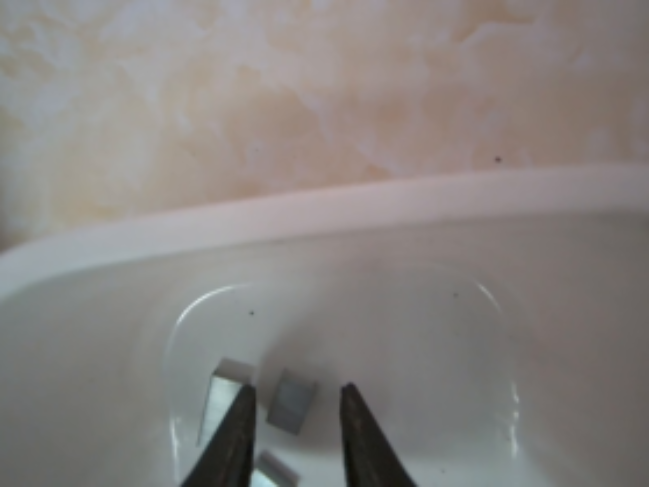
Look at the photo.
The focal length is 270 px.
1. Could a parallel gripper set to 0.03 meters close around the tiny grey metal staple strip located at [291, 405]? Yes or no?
yes
